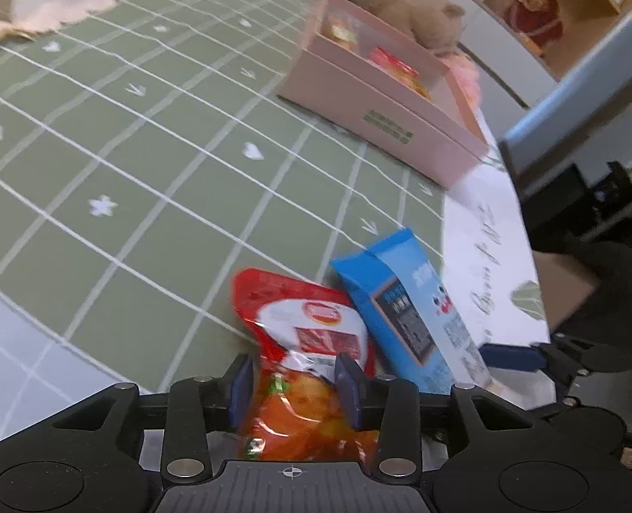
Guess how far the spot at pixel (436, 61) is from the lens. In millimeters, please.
424 mm
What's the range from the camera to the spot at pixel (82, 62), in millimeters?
207 mm
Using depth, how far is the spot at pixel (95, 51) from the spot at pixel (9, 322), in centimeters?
22.9 cm
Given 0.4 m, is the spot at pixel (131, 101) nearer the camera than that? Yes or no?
yes
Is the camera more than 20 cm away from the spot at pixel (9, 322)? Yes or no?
no
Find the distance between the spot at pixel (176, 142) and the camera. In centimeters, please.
21.5 cm
